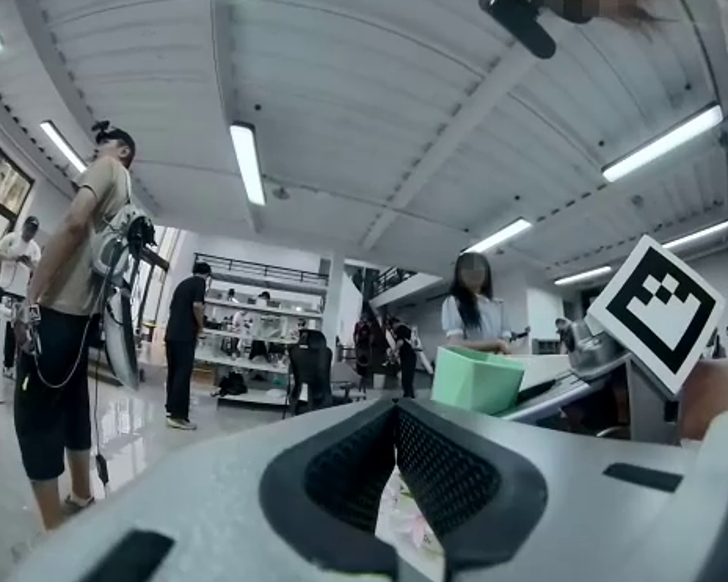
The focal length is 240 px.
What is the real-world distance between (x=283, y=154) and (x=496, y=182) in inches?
96.37

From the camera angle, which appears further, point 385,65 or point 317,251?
point 317,251

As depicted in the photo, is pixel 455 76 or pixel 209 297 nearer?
pixel 455 76

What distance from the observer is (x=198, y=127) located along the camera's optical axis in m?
1.930

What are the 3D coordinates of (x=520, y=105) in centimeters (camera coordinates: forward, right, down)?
(139.0, 125.1, -154.7)

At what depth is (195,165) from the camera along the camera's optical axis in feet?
8.186

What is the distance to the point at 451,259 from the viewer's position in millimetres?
4612

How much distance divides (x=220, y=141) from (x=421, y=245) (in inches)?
134.03

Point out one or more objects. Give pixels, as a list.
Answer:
- cup [477, 380]

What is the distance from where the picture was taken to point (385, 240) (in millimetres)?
4147

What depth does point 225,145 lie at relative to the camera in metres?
2.198

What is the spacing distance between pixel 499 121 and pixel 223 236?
446.7 cm

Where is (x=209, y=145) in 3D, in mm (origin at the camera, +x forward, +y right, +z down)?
(2182, -1761, -1593)

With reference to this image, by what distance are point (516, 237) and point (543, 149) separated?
73.47 inches

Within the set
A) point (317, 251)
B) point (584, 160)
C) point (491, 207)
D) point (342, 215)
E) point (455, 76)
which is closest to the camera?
point (455, 76)

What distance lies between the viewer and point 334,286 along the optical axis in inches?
157.56

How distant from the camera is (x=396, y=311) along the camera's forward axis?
19.552 ft

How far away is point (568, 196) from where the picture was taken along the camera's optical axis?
88.42 inches
